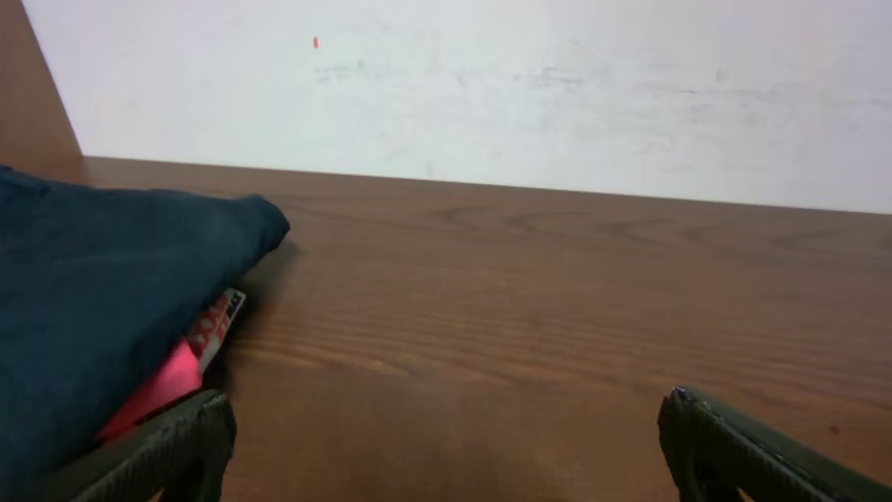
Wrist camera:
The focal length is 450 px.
Question: What side-to-side motion aligns the claw with the cloth near (121, 258), in inches?
Answer: 8 inches to the left

Question: Measured only along the gripper's pointing direction, how far away from the fingertips is the cloth near (121, 258), in inches?
Answer: ~7 inches

